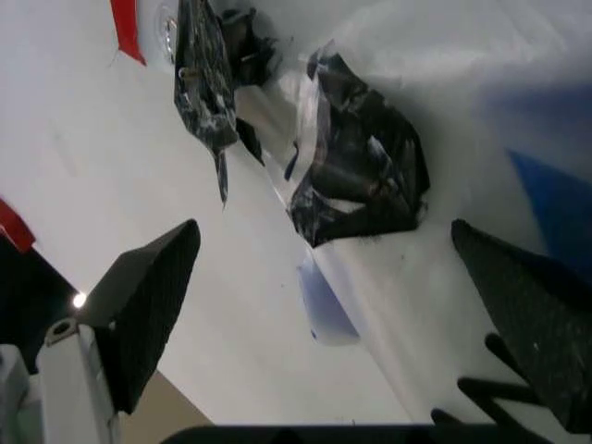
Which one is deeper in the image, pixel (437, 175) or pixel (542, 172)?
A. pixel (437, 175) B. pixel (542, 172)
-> A
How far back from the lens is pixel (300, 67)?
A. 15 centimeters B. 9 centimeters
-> A
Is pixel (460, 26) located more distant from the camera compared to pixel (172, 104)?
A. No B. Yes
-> A
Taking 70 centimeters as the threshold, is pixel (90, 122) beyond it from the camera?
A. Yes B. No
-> B
